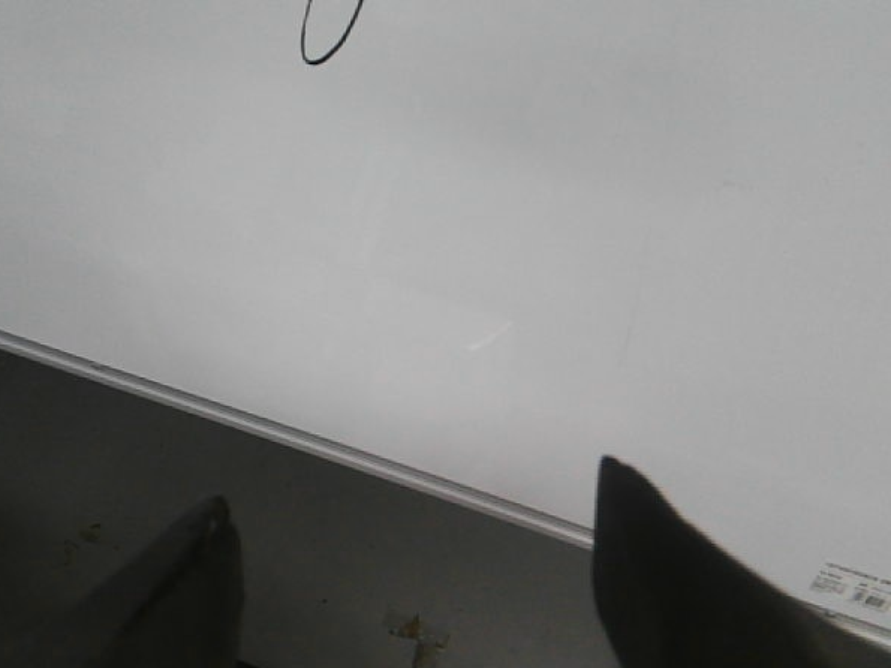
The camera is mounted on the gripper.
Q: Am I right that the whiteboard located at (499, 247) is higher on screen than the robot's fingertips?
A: Yes
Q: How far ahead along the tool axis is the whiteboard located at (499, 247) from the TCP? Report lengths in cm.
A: 29.6 centimetres
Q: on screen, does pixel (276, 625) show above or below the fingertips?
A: Below
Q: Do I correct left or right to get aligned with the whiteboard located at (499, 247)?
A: Right
